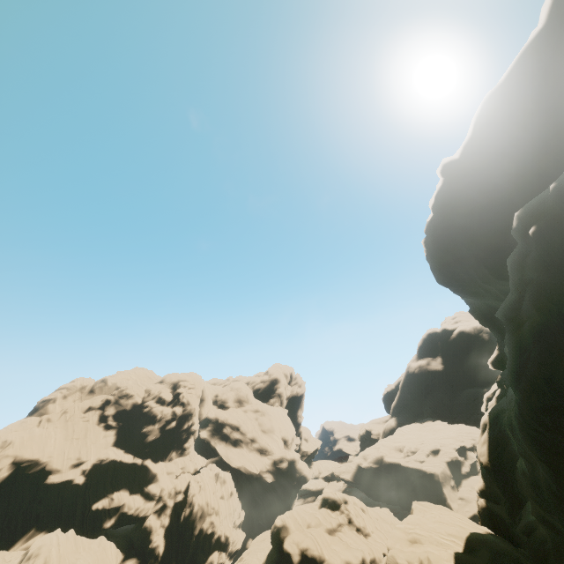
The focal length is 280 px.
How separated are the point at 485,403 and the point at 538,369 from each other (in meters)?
43.9

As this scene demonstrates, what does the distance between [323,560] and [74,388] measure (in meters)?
59.5

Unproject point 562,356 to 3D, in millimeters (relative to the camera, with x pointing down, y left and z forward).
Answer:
(2438, -9191, 9234)

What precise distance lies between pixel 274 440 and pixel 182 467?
93.6ft

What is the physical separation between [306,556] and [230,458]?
4350 cm

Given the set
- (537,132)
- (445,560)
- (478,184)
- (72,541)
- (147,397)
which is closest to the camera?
(445,560)

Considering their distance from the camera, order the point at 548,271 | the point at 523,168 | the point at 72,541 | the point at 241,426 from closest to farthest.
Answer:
the point at 548,271, the point at 523,168, the point at 72,541, the point at 241,426

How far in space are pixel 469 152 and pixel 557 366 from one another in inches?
1205

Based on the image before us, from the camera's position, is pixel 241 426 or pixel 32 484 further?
pixel 241 426

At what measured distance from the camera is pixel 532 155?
83.3 feet

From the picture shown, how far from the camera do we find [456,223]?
34312mm

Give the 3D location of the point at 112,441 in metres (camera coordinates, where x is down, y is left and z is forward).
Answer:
(31.15, 33.22, 55.22)

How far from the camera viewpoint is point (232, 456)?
231 feet

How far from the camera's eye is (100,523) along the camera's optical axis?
45188mm

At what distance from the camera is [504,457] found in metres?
25.6

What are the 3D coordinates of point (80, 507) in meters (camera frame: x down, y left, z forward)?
(36.68, 32.80, 45.94)

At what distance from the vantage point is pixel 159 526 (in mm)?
46000

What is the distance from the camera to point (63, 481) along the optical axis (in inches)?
1827

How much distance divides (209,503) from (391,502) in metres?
42.9

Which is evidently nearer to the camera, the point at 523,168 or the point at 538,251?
the point at 538,251

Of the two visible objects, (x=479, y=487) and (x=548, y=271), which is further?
(x=479, y=487)

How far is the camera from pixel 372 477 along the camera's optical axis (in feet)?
222

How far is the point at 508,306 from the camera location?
12.3 metres
